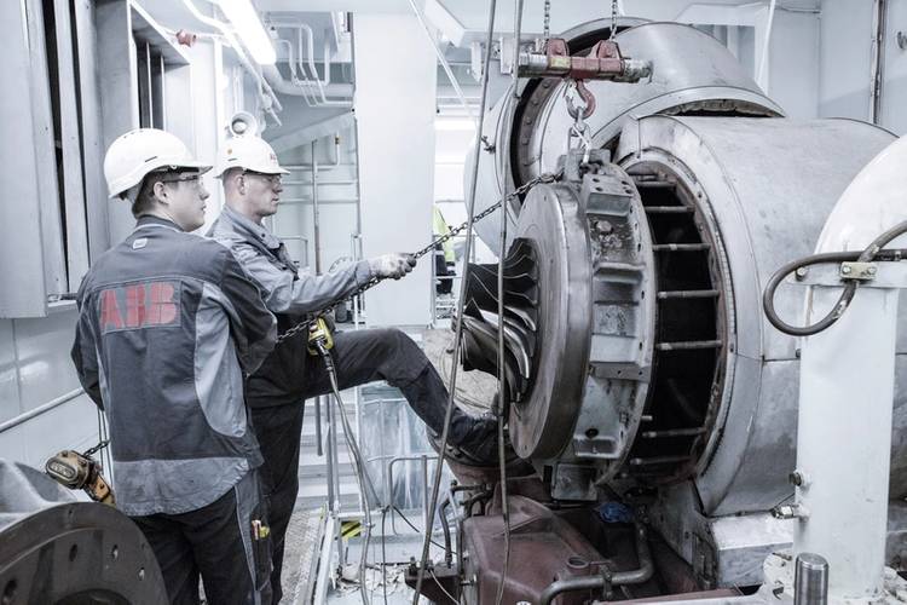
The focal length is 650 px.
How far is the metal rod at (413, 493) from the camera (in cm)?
261.1
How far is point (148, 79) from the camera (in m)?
2.61
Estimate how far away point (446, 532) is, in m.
1.96
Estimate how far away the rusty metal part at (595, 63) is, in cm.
129.4
